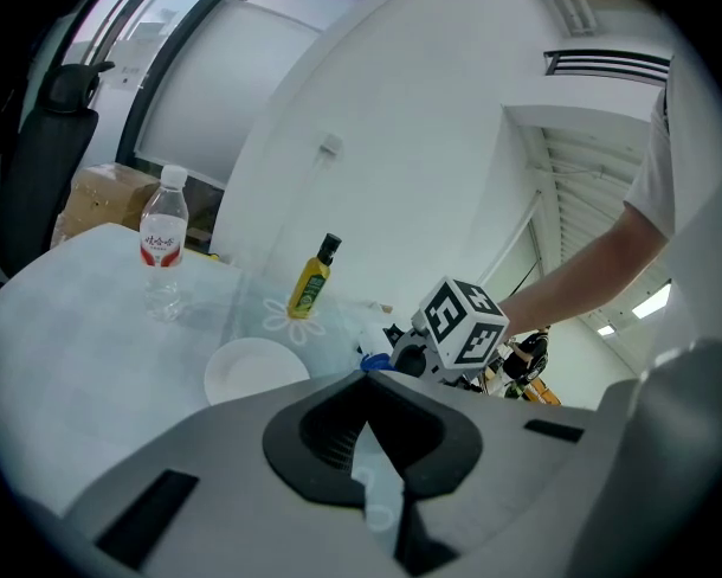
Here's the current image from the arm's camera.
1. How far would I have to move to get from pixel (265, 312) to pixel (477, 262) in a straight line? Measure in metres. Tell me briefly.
Measured point to point, pixel (265, 312) and pixel (477, 262) are 1.914 m apart.
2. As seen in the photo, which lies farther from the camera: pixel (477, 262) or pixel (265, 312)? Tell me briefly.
Of the two, pixel (477, 262) and pixel (265, 312), the farther is pixel (477, 262).
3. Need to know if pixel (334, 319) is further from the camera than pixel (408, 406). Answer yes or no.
yes
